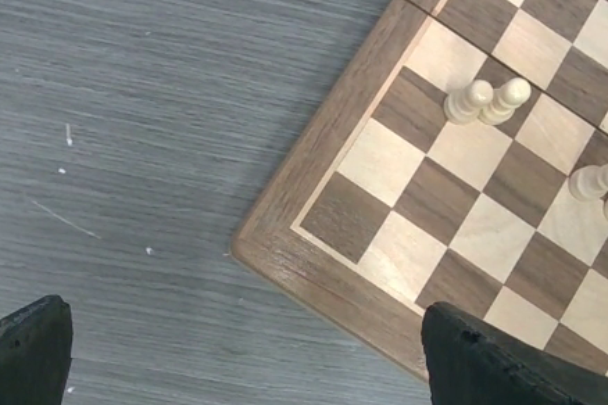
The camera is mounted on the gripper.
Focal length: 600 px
### I want to know the distance between the gripper fingertips and the pale pawn located at [596, 179].
A) 8 in
B) 4 in
C) 17 in
A

### Compute the lateral displacement of the board located at [417, 211] from the center of the fingertips.
A) right: 3 in
B) left: 3 in
A

### if the hand moves 9 in straight ahead, does it still fall short of the board located at [417, 211]
A) No
B) Yes
A

